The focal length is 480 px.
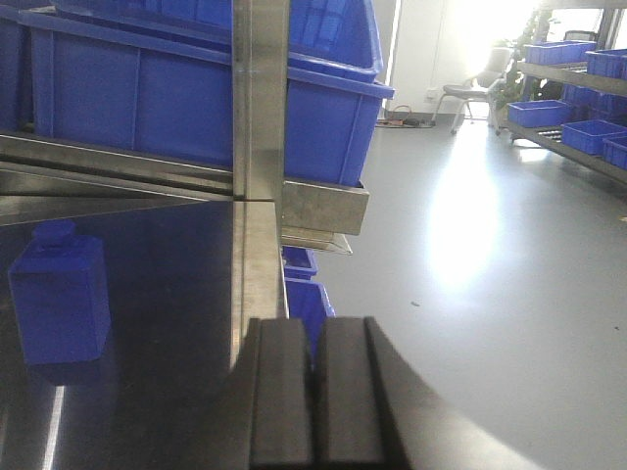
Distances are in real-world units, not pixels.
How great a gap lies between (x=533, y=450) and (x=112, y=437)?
1.139 metres

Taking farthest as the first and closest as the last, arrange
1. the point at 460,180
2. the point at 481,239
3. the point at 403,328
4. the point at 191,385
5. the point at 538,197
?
the point at 460,180
the point at 538,197
the point at 481,239
the point at 403,328
the point at 191,385

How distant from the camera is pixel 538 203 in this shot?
8.540ft

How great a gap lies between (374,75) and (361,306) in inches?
43.40

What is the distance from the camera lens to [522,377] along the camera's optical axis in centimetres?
133.7

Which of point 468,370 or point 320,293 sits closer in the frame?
point 320,293

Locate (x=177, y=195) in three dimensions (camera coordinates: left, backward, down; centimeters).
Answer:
(16.9, -60.0, -2.9)

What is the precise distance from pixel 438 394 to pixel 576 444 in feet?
4.282

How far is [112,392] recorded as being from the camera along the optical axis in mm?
287

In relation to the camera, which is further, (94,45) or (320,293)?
(320,293)

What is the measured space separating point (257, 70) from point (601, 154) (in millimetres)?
2969

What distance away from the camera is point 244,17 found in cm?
52.1

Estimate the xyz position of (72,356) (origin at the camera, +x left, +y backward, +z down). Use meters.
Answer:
(0.152, -0.307, 0.088)

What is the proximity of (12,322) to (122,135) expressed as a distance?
33.3cm

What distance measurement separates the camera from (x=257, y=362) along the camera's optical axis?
96mm

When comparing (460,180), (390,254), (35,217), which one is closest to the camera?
(35,217)

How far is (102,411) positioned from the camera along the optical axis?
10.76 inches

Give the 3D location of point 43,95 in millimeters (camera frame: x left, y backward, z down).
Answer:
(329, -592, -150)

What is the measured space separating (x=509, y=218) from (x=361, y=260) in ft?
3.033

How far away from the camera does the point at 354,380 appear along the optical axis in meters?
0.091

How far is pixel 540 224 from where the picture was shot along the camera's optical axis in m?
2.338

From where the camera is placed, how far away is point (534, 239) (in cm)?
217.1
